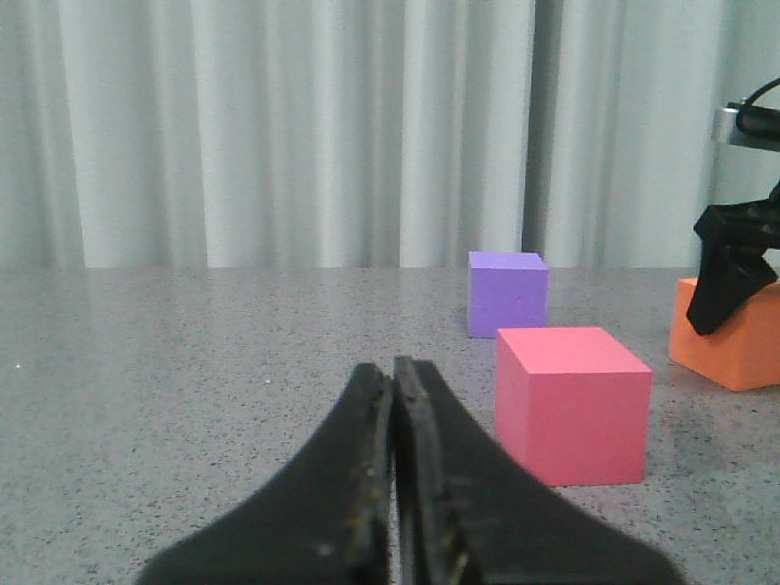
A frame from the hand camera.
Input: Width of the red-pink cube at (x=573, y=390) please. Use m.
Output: Looks like 0.082 meters.
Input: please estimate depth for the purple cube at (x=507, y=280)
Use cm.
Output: Estimated at 47.7 centimeters.
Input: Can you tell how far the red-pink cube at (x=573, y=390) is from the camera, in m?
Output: Estimated at 0.285 meters.
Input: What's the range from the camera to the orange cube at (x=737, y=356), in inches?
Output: Approximately 15.5 inches.
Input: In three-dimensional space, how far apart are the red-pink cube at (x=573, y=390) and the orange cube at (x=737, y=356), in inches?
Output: approx 7.0 inches
